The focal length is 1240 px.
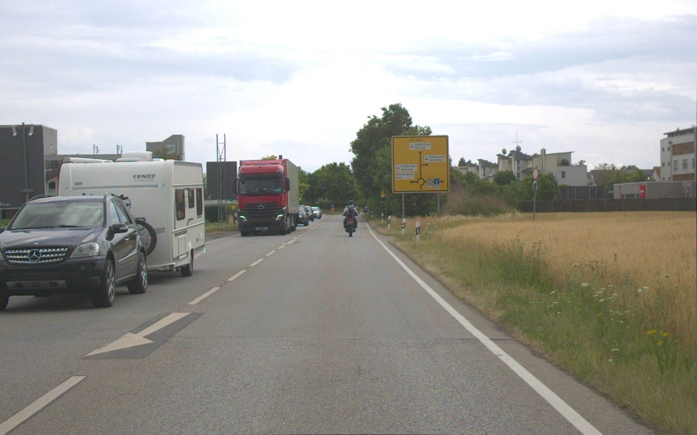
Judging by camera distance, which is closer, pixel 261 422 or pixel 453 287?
pixel 261 422

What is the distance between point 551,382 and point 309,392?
2178 millimetres

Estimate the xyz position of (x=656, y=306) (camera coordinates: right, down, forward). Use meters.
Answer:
(3.29, 0.98, 13.18)

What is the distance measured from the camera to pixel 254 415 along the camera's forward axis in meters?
8.83

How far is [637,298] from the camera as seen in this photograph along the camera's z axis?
14514 mm

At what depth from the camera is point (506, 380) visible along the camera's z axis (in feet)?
34.9

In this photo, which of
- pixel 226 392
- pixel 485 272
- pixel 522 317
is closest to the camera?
pixel 226 392

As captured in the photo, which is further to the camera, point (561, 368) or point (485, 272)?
point (485, 272)

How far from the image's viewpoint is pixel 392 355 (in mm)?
12367

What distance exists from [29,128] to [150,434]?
2367 cm

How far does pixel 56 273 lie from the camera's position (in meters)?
18.7

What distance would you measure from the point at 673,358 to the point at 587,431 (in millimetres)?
2260

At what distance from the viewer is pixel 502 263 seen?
984 inches

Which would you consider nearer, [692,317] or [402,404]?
[402,404]

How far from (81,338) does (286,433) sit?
636cm

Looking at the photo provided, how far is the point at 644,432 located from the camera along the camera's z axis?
27.4ft

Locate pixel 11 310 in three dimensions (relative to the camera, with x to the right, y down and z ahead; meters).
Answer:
(-4.96, 1.44, 18.42)

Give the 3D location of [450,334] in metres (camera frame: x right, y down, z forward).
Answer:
(1.21, 1.41, 14.47)

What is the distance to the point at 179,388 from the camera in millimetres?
10032

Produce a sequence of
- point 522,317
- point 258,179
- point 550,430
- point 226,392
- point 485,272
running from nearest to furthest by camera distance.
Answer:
1. point 550,430
2. point 226,392
3. point 522,317
4. point 485,272
5. point 258,179

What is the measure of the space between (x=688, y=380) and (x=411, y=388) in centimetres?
220

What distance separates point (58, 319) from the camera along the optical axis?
1666cm

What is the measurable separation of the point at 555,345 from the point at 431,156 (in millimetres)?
64075
